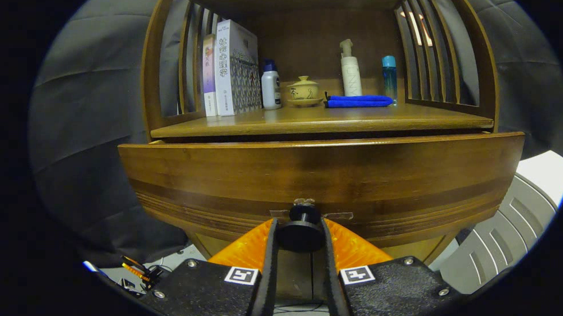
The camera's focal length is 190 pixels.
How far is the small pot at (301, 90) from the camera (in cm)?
42.8
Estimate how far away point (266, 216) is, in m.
0.168
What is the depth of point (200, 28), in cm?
33.1
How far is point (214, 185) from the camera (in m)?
0.169
